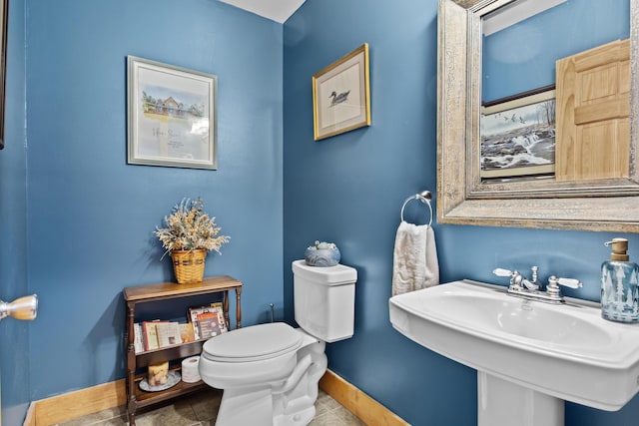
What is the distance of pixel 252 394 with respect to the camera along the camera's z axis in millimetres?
1569

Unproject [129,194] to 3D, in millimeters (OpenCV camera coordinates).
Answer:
(-1100, -110, 1935)

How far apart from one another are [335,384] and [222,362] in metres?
0.79

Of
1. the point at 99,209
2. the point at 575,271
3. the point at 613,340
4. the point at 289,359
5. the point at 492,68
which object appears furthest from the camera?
the point at 99,209

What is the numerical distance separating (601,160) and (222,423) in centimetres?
176

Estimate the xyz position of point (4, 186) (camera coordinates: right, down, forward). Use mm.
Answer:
(-1175, -101, 1248)

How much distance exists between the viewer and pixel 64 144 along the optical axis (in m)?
1.76

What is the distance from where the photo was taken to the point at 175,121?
2064 millimetres

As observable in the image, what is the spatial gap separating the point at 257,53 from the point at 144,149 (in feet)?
3.42

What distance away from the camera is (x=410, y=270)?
52.2 inches

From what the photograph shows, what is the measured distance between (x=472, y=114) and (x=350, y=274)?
35.9 inches

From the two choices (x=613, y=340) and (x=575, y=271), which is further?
(x=575, y=271)

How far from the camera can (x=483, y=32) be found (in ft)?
4.00

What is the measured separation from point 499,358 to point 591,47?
91 centimetres

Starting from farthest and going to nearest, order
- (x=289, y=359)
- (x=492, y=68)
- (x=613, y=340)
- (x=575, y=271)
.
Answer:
1. (x=289, y=359)
2. (x=492, y=68)
3. (x=575, y=271)
4. (x=613, y=340)

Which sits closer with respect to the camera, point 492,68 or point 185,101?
point 492,68

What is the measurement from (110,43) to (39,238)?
1.13 metres

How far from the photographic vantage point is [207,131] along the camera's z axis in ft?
7.10

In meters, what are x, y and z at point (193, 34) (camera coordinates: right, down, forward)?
(-0.81, -1.14, 2.13)

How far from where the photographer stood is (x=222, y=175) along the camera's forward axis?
7.33 feet

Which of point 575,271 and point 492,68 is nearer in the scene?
point 575,271

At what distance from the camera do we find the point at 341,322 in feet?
5.50

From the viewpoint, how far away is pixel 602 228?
88cm
